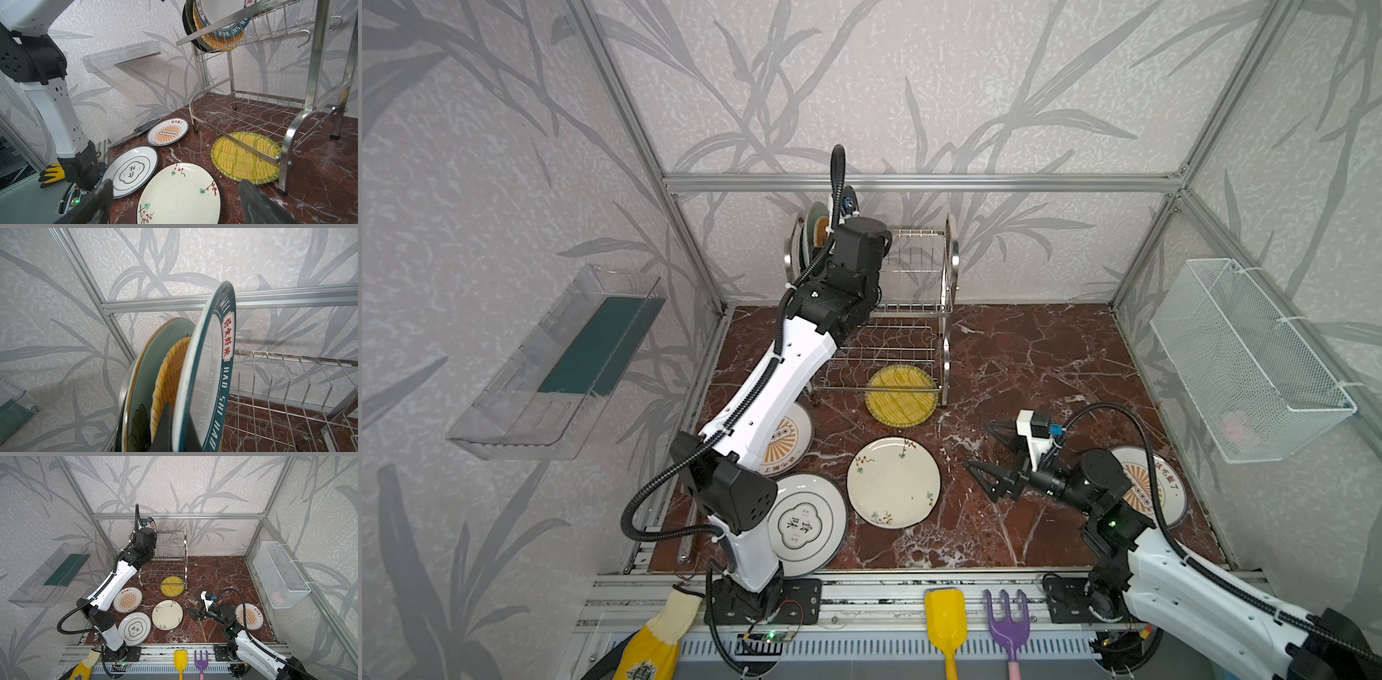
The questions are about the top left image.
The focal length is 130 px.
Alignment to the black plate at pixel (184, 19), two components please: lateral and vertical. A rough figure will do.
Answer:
3 centimetres right, 15 centimetres up
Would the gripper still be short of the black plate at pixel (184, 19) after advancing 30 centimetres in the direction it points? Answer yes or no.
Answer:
yes
